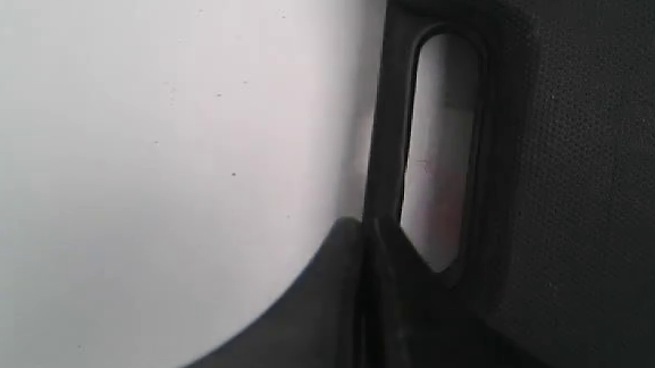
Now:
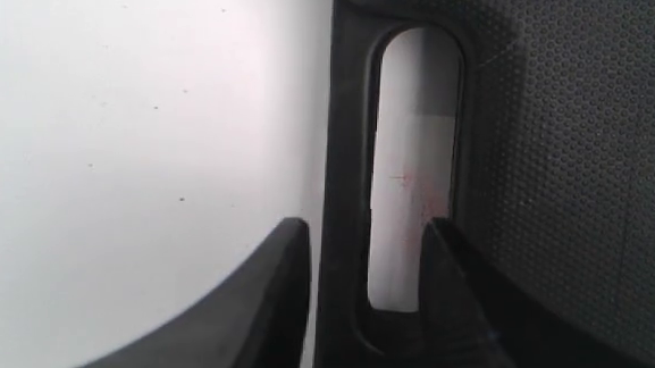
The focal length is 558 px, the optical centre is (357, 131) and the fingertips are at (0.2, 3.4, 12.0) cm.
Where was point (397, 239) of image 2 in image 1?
[421, 211]
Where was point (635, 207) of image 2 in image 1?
[620, 163]
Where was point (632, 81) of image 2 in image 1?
[619, 63]
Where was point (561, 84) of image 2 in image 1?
[565, 67]
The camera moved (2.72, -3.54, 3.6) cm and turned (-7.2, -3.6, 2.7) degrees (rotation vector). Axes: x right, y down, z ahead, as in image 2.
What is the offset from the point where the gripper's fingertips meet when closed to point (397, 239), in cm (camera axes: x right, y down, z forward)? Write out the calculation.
In image 1: (421, 211)
Lens distortion: small
Without the rotation = (421, 211) rotated by (7.2, 3.6, -2.7) degrees = (458, 137)
Disparity in y = 137 - 239 = -102 px
Pixels from centre = 137 - 131 = 6 px
Depth = (focal length × move down - pixels from centre × move ahead) / disparity = (558 × (-3.54) - 6 × 3.6) / (-102) = (-1975.32 - 21.6) / (-102) = -1996.92 / (-102) = 19.6 cm
Right of the camera = (x - centre x) × depth / focal length = (397 - 357) × 19.6 / 558 = 1.4 cm
Down from the camera = (y - centre y) × depth / focal length = (239 - 131) × 19.6 / 558 = 3.8 cm
Offset = (right, down, depth) - fingertips = (1.4, 3.8, 19.6) - (0.2, 3.4, 12.0) = (1.2, 0.4, 7.6) cm
Between the fingers? no
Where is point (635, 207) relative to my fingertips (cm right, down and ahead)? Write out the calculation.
In image 1: (620, 163)
Lens distortion: small
Without the rotation = (620, 163) rotated by (7.2, 3.6, -2.7) degrees = (664, 79)
Disparity in y = 79 - 207 = -128 px
Pixels from centre = 79 - 131 = -52 px
Depth = (focal length × move down - pixels from centre × move ahead) / disparity = (558 × (-3.54) - (-52) × 3.6) / (-128) = (-1975.32 - (-187.2)) / (-128) = -1788.12 / (-128) = 14.0 cm
Right of the camera = (x - centre x) × depth / focal length = (635 - 357) × 14.0 / 558 = 7.0 cm
Down from the camera = (y - centre y) × depth / focal length = (207 - 131) × 14.0 / 558 = 1.9 cm
Offset = (right, down, depth) - fingertips = (7.0, 1.9, 14.0) - (0.2, 3.4, 12.0) = (6.8, -1.5, 2.0) cm
Between the fingers? no
